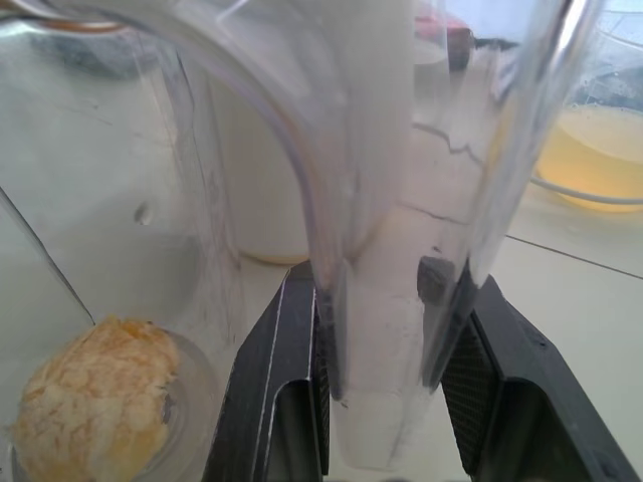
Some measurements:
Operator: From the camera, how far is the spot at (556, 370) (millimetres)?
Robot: I'd estimate 61 mm.
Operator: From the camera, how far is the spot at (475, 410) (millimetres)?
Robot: I'd estimate 65 mm.
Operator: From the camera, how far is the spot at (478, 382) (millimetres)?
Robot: I'd estimate 64 mm.
